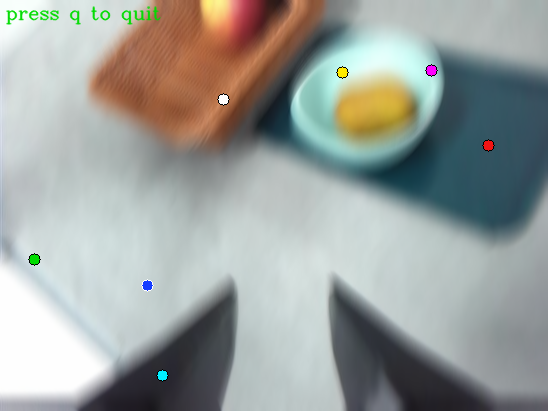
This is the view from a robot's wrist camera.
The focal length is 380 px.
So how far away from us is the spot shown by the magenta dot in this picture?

~309 millimeters

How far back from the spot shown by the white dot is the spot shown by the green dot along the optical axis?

~66 millimeters

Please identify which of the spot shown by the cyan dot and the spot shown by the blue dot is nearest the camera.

the spot shown by the cyan dot

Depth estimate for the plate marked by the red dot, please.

~328 millimeters

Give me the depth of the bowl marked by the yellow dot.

~369 millimeters

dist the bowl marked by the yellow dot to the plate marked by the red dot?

~145 millimeters

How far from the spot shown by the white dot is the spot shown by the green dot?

~277 millimeters

